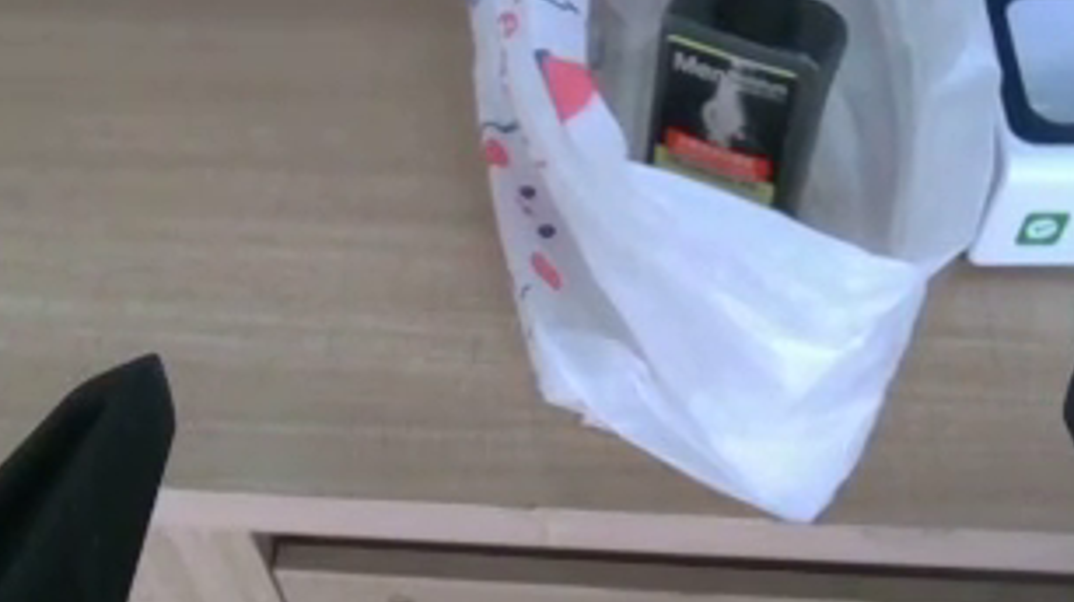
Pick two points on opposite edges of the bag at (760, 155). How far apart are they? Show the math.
Actual span: about 18.9 cm
Edges: (484, 155), (991, 155)
Apparent span = 991 - 484 = 507 px
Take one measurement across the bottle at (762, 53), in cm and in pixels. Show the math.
Actual span: about 5.9 cm
Edges: (661, 32), (832, 68)
Apparent span = sqrt((832 - 661)^2 + (68 - 32)^2) = 175 px
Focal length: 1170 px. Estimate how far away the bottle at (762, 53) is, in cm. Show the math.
Depth = focal length * actual span / apparent span = 1170 * 5.9 / 175 = 39.4 cm
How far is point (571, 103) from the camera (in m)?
0.34
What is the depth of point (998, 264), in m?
0.45
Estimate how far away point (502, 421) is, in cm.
42.0
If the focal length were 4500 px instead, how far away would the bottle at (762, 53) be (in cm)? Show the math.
Depth = focal length * actual span / apparent span = 4500 * 5.9 / 175 = 151.7 cm
